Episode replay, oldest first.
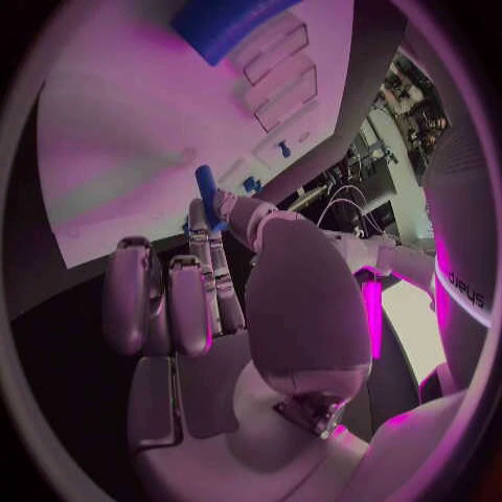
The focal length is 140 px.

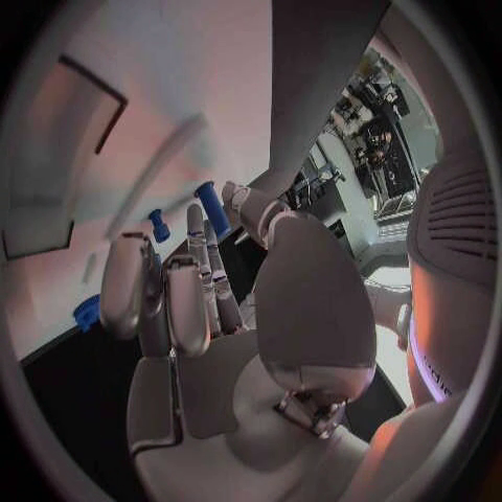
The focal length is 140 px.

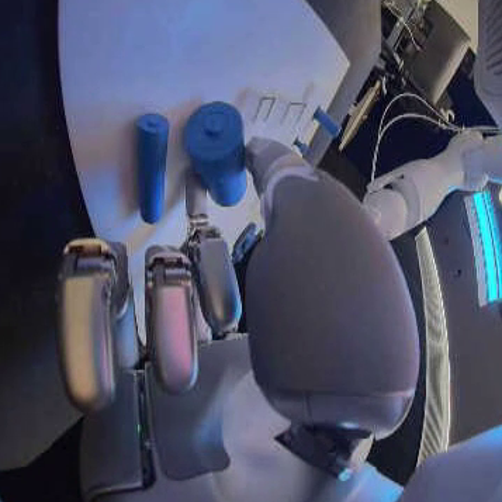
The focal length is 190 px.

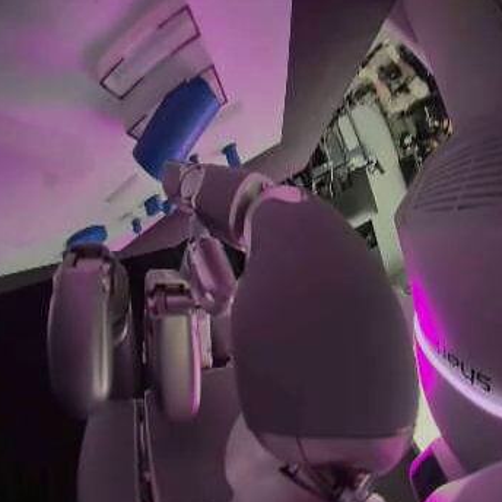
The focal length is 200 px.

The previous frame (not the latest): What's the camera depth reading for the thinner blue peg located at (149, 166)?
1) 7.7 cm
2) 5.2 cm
1) 7.7 cm
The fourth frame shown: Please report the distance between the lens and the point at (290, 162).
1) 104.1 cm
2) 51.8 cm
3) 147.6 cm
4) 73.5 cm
2) 51.8 cm
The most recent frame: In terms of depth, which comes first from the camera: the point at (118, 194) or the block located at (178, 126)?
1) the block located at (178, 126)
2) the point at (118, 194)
1) the block located at (178, 126)
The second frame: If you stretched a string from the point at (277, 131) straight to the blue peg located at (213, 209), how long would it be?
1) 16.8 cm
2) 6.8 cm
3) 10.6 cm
3) 10.6 cm
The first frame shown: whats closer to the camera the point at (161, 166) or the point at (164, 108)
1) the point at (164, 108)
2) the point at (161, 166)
1) the point at (164, 108)
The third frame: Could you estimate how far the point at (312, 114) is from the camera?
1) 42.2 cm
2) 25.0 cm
2) 25.0 cm
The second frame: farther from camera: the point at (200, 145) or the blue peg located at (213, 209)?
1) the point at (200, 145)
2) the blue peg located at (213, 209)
2) the blue peg located at (213, 209)
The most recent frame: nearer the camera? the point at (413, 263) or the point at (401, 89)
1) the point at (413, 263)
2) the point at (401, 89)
1) the point at (413, 263)
